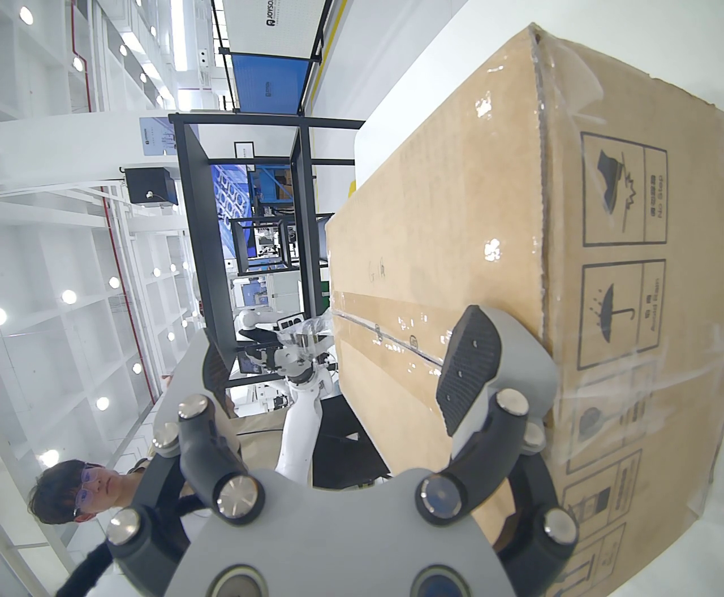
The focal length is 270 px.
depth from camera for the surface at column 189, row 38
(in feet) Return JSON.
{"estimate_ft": 12}

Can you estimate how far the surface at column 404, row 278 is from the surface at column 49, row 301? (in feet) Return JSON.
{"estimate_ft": 15}

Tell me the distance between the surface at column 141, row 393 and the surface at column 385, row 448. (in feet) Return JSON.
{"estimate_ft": 19}

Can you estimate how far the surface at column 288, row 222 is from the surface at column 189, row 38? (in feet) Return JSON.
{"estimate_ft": 14}

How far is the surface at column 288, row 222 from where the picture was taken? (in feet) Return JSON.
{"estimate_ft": 7}

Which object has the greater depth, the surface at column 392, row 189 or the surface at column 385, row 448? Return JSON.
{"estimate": "surface at column 385, row 448"}

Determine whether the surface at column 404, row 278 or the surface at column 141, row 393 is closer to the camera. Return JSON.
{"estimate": "surface at column 404, row 278"}

